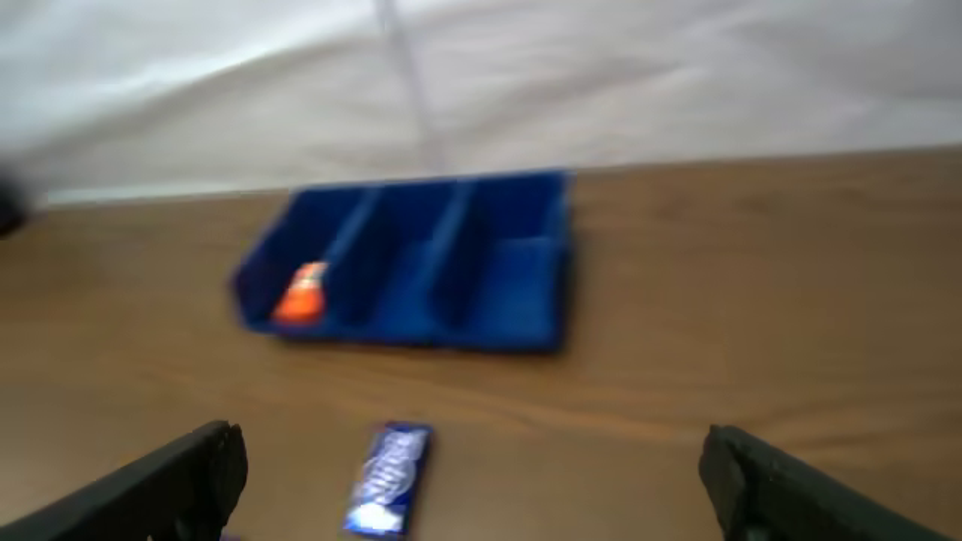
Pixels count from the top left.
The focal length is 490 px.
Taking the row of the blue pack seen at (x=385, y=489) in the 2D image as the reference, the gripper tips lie above it.
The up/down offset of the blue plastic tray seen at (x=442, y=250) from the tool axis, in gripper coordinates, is 10 cm down.
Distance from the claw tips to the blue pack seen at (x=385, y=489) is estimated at 26 cm.
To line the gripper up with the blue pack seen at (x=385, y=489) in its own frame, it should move 7 cm left and 21 cm down.
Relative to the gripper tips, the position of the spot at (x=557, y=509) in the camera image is lower.
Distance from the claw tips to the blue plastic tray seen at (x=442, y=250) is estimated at 30 cm.
